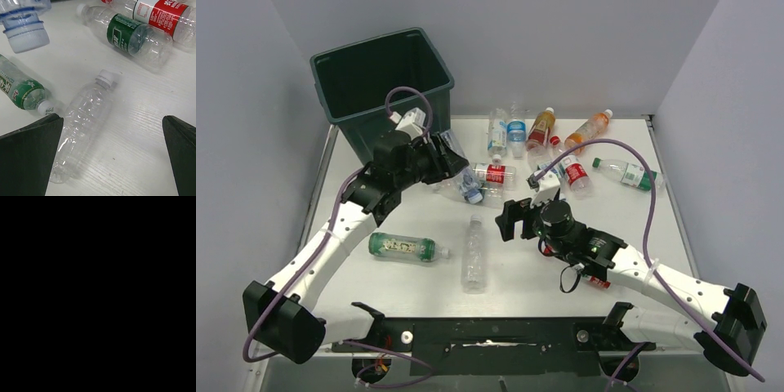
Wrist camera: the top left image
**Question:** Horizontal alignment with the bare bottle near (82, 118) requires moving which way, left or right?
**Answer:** Left.

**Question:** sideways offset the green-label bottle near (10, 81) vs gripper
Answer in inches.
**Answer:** Left by 8.1 in.

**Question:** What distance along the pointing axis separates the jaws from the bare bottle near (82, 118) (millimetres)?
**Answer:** 97 mm.

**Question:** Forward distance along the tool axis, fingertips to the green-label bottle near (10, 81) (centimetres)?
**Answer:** 16.5 cm.

